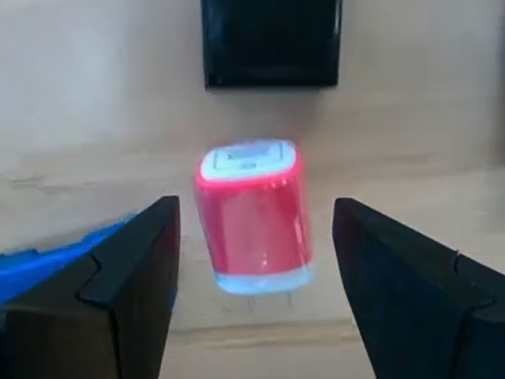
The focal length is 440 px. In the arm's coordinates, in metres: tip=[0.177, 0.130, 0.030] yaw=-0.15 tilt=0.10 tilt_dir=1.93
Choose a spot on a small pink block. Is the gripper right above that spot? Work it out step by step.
Small pink block: pixel (252, 218)
Spot straight below the gripper: (254, 218)
Offset right in the picture ≈ 0.000 m
Offset up in the picture ≈ 0.000 m
Picture right, in the arm's axes = (cos(yaw), sin(yaw)) = (cos(-0.15), sin(-0.15)) = (0.989, -0.149)
Picture up, in the arm's axes = (-sin(yaw), cos(yaw)) = (0.149, 0.989)
Move = offset right × picture right + offset up × picture up = 0.000 × (0.989, -0.149) + 0.000 × (0.149, 0.989) = (0.000, 0.000) m
New position = tip + move = (0.177, 0.130) + (0.000, 0.000) = (0.177, 0.130) m
Distance to move = √(0.000² + 0.000²) = 0.000 m
Lined up (within 0.02 m)? 0.000 < 0.02, so yes
